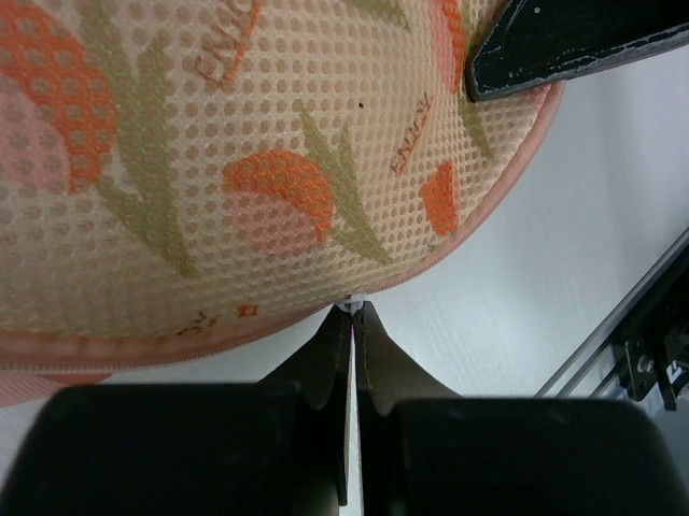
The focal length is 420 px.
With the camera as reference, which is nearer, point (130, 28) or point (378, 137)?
point (130, 28)

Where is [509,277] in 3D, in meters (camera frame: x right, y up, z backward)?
(0.083, -0.010, -0.218)

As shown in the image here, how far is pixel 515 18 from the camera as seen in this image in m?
0.125

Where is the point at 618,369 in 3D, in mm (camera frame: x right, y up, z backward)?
(194, -80, -301)

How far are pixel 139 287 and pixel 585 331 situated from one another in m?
0.272

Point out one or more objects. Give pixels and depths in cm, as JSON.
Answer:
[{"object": "bag", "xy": [270, 161], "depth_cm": 9.2}]

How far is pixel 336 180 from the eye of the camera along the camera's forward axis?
0.104 m

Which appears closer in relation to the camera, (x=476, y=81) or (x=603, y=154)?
(x=476, y=81)

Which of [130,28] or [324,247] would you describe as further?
[324,247]

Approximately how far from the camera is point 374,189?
113 mm

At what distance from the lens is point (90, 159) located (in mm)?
76

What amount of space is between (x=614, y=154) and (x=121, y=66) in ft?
0.873

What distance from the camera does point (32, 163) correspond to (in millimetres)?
72

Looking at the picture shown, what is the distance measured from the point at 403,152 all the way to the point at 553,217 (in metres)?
0.148

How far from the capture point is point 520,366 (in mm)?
240

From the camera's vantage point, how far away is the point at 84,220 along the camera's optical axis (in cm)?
7.9

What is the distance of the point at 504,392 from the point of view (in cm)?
3.4

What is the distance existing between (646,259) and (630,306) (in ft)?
0.119
